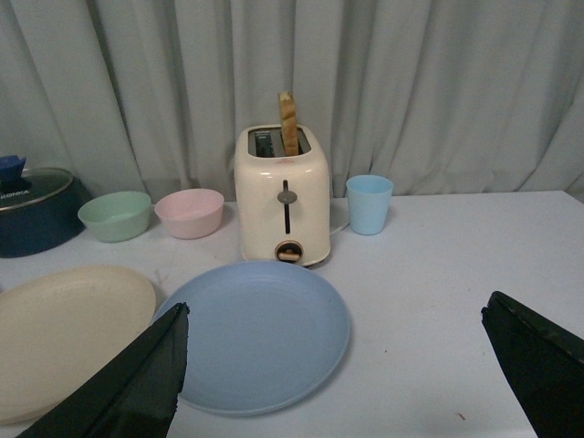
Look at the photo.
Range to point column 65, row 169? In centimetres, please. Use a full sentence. Point column 65, row 169 is at a depth of 66.6 cm.
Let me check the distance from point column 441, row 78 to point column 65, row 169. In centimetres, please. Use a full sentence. The segment joining point column 441, row 78 and point column 65, row 169 has a length of 68.9 cm.
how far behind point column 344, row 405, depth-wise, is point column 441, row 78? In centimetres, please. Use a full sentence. Point column 441, row 78 is more remote from the camera than point column 344, row 405 by 25.4 cm.
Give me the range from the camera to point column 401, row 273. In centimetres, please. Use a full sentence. Seen from the camera, point column 401, row 273 lies at a depth of 53.3 cm.
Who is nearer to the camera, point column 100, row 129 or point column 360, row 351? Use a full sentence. Looking at point column 100, row 129 and point column 360, row 351, the camera sits closer to point column 360, row 351.
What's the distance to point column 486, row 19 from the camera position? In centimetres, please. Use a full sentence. Measured from the camera, point column 486, row 19 is 55.3 cm away.
